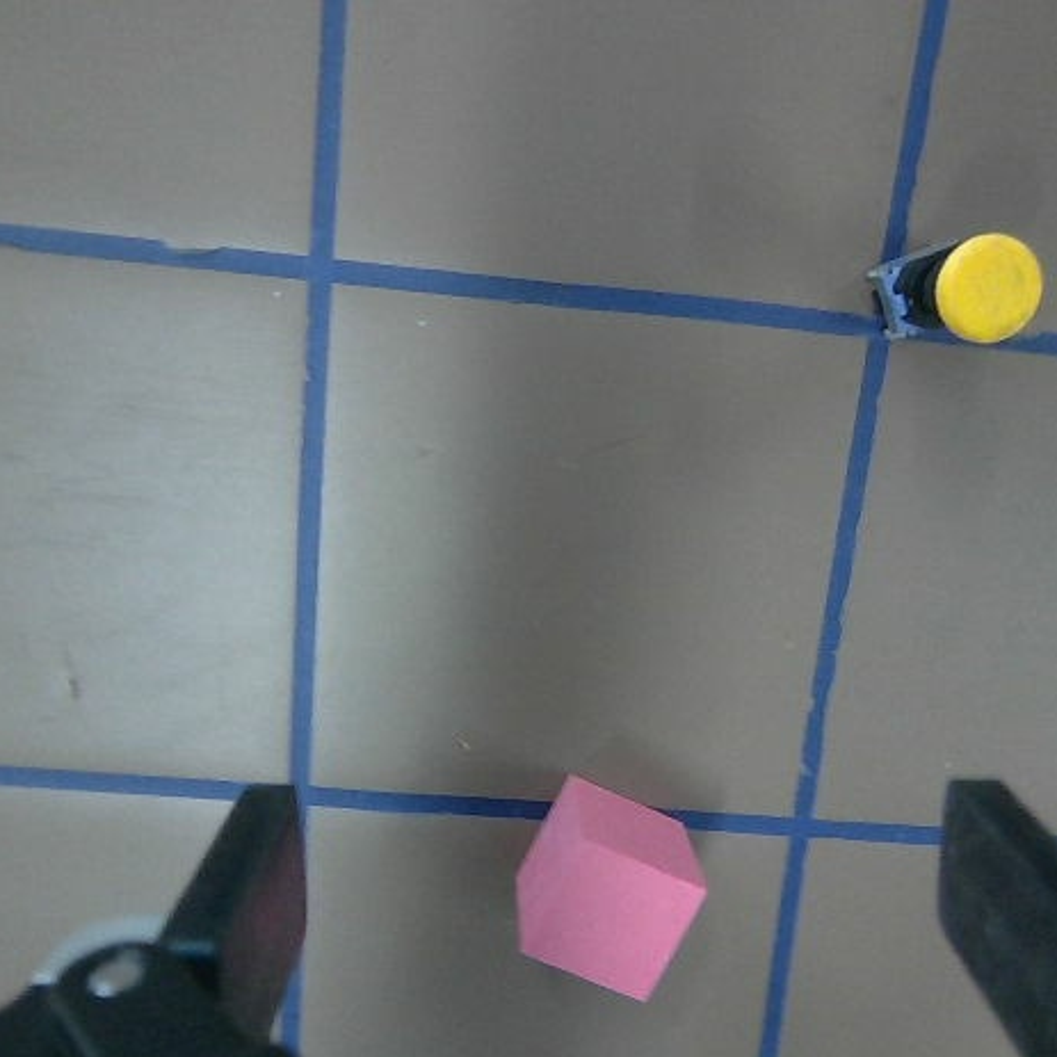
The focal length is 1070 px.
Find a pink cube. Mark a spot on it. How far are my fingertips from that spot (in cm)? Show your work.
Where the fingertips would meet: pixel (620, 803), depth: about 15.9 cm
Pink cube: pixel (608, 884), depth: about 43.7 cm
Forward = object depth - fingertip depth = 43.7 - 15.9 = 27.8 cm
Right of the fingertips: about 1.5 cm
Down from the fingertips: about 10.1 cm
Straight-line distance = sqrt(forward^2 + right^2 + down^2) = sqrt(27.8^2 + 1.5^2 + 10.1^2) = 29.6 cm
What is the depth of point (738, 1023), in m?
0.53
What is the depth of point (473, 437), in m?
0.46
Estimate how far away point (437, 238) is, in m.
0.44
